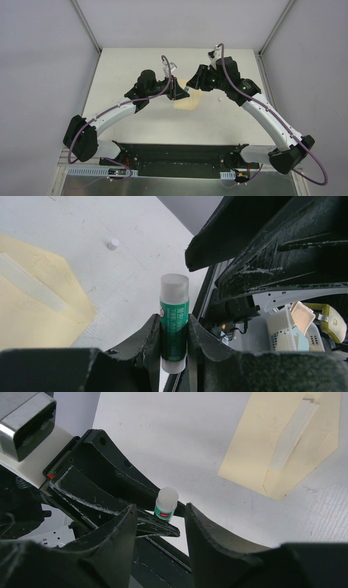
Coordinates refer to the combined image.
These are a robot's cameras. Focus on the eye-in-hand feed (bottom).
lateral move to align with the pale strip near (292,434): Right 23.3 cm
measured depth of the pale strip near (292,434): 33.3 cm
